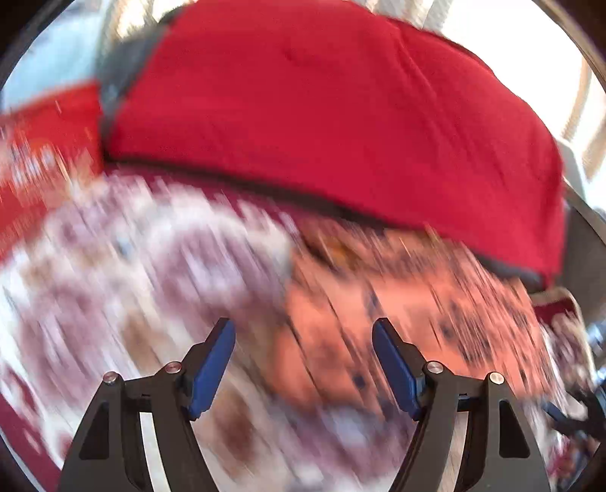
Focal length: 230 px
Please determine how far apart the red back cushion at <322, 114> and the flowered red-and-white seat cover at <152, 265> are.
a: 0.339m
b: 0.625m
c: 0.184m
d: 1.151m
a
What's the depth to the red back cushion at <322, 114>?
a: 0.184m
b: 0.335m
b
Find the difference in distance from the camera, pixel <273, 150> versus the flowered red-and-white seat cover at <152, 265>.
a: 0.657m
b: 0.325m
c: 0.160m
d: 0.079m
c
